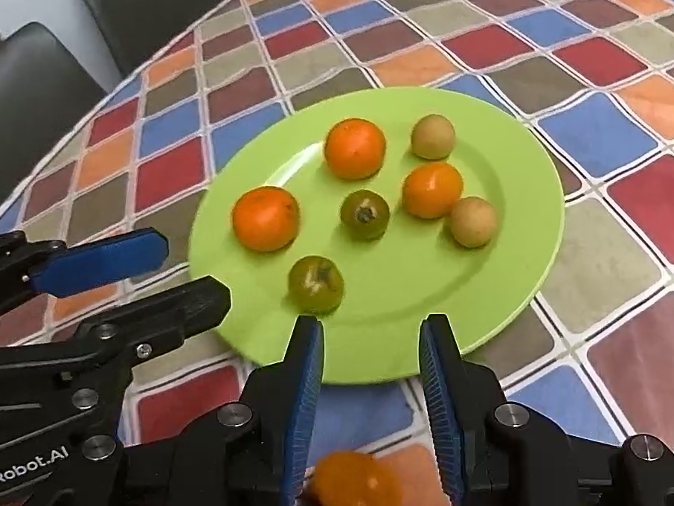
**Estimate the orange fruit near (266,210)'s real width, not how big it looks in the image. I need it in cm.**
3.9

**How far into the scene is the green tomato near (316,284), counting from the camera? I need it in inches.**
8.6

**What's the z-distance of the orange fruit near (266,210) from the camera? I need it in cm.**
25.2

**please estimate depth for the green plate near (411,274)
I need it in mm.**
241

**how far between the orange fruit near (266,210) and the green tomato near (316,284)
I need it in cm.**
5.8

